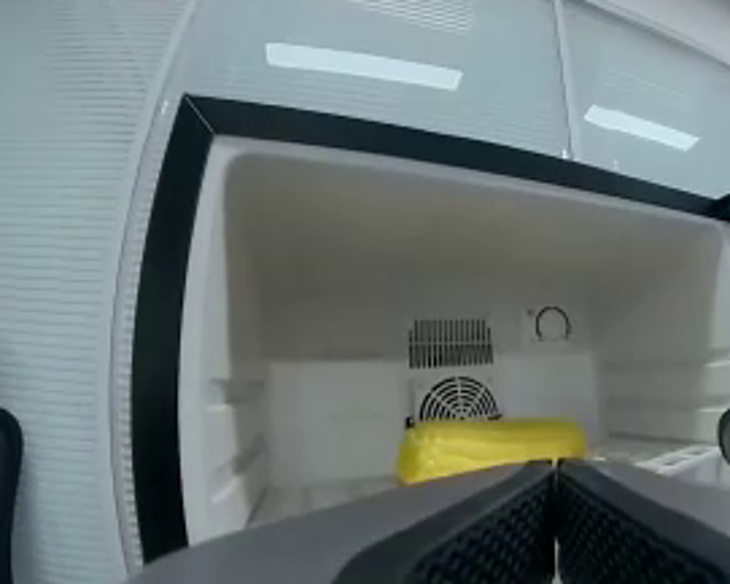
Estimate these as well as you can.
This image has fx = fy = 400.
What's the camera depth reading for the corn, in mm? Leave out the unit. 232
